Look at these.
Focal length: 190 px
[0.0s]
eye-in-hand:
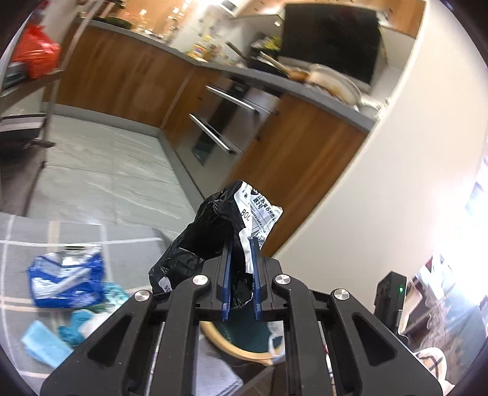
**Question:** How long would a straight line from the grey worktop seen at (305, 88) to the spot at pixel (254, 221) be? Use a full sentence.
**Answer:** The grey worktop seen at (305, 88) and the spot at pixel (254, 221) sit about 26.1 inches from each other.

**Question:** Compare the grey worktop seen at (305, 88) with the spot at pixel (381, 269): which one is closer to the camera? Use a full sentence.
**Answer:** Between the grey worktop seen at (305, 88) and the spot at pixel (381, 269), the one that comes first in depth is the spot at pixel (381, 269).

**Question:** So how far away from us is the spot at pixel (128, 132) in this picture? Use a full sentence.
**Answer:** The z-distance from the camera to the spot at pixel (128, 132) is 51.1 inches.

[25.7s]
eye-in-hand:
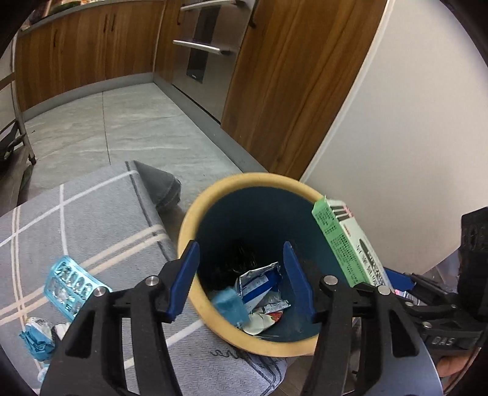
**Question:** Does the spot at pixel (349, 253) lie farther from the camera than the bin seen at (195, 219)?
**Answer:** No.

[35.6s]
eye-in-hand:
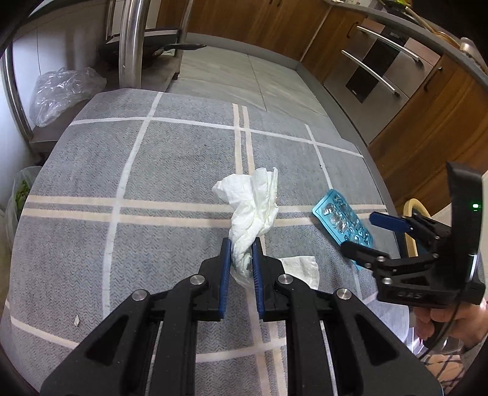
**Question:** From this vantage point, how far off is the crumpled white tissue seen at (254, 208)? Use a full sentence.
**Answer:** The distance between the lens and the crumpled white tissue seen at (254, 208) is 4.9 inches.

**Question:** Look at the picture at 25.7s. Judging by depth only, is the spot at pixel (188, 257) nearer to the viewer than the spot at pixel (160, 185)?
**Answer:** Yes.

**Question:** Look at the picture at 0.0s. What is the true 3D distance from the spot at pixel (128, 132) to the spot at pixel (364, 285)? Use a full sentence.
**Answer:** In the real scene, the spot at pixel (128, 132) and the spot at pixel (364, 285) are separated by 68.9 inches, point to point.

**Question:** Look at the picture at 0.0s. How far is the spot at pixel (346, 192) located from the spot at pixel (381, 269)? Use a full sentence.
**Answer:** The vector from the spot at pixel (346, 192) to the spot at pixel (381, 269) has a length of 8.2 inches.

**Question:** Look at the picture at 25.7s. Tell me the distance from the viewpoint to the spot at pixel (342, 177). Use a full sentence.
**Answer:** In camera coordinates, the spot at pixel (342, 177) has a depth of 11.1 inches.

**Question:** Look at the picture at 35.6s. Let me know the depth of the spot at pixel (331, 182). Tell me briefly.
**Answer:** The depth of the spot at pixel (331, 182) is 9.4 inches.

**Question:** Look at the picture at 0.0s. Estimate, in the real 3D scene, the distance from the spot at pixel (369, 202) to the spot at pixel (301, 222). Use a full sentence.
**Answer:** Measured in 3D, the distance from the spot at pixel (369, 202) to the spot at pixel (301, 222) is 10.2 inches.

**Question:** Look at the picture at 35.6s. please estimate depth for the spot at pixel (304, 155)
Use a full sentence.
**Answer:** The spot at pixel (304, 155) lies at roughly 9.8 inches from the camera.

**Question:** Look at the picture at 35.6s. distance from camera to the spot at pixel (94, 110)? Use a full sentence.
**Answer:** The picture puts the spot at pixel (94, 110) at a depth of 6.8 inches.

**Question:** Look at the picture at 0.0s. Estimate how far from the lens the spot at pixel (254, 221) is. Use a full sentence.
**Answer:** Looking through the camera, the spot at pixel (254, 221) is about 4.5 inches away.

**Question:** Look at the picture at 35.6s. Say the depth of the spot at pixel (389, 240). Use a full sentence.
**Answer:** The spot at pixel (389, 240) lies at roughly 8.8 inches from the camera.

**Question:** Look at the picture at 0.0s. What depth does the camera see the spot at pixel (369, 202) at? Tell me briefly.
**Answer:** The spot at pixel (369, 202) sits 14.0 inches from the camera.

